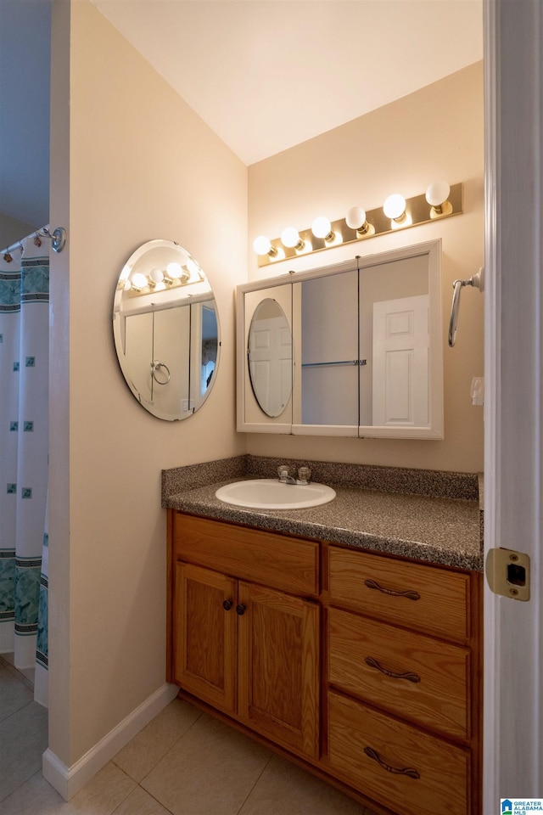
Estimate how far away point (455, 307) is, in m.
1.16
